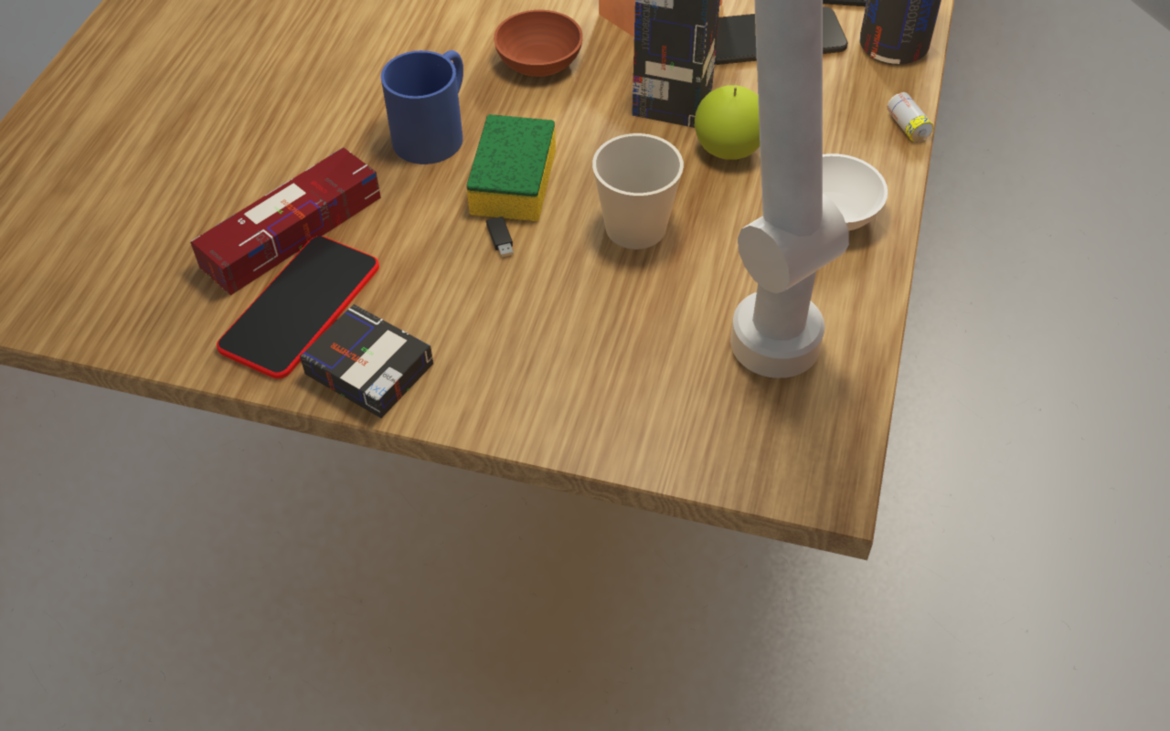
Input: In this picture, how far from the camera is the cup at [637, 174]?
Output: 1.210 metres
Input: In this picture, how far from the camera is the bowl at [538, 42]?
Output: 1.393 metres
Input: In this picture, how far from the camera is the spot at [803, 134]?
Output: 0.930 metres
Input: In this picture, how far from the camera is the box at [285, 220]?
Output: 1.179 metres
